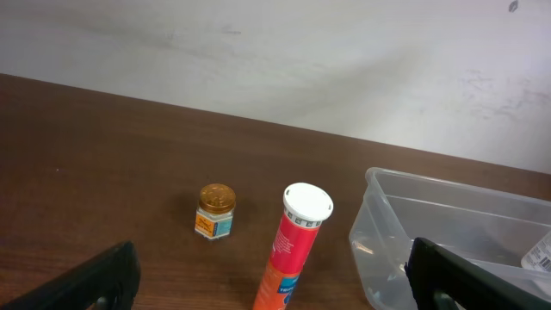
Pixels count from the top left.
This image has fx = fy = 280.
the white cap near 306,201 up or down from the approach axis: Down.
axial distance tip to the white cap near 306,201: 8 centimeters.
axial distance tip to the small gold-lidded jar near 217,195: 18 centimeters.
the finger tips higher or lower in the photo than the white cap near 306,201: Lower.
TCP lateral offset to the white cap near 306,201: Right by 2 centimeters.
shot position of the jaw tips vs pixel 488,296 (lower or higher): Higher.
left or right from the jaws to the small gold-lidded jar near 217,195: Left.
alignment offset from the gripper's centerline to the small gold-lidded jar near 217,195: Left by 6 centimeters; down by 10 centimeters.
